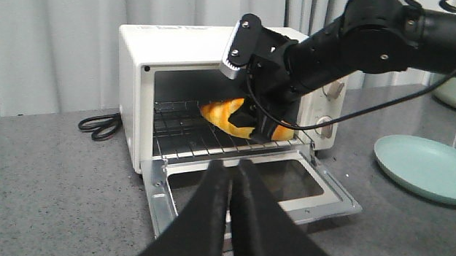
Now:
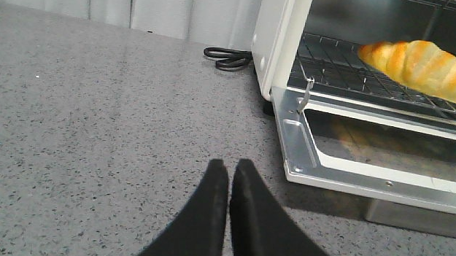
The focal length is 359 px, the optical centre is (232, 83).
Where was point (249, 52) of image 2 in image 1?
[119, 115]
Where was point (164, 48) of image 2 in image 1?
[40, 132]
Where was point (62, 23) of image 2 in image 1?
out of view
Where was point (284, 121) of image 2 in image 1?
[153, 197]
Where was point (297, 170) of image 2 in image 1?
hidden
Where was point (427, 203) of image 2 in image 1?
hidden
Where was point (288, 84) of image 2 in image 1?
[153, 154]
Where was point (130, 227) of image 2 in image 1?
out of view
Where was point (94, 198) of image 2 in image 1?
out of view
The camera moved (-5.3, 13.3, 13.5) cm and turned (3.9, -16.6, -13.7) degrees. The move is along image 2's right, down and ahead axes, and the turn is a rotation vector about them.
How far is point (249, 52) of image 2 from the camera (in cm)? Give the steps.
In image 1: (119, 115)
Lens distortion: small
With the camera's turn undone = (119, 115) rotated by (-3.9, 16.6, 13.7) degrees = (218, 123)
Parallax in y = 123 − 52 = 71 px
Pixels from centre = 123 − 83 = 40 px
Depth = (focal length × move down − pixels from centre × move ahead) ÷ parallax = (359 × 13.3 − 40 × 13.5) ÷ 71 = (4774.7 − 540) ÷ 71 = 4234.7 ÷ 71 = 59.6 cm
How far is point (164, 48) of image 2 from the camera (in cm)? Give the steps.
In image 1: (40, 132)
Lens distortion: small
With the camera's turn undone = (40, 132) rotated by (-3.9, 16.6, 13.7) degrees = (149, 120)
Parallax in y = 120 − 48 = 72 px
Pixels from centre = 120 − 83 = 37 px
Depth = (focal length × move down − pixels from centre × move ahead) ÷ parallax = (359 × 13.3 − 37 × 13.5) ÷ 72 = (4774.7 − 499.5) ÷ 72 = 4275.2 ÷ 72 = 59.4 cm
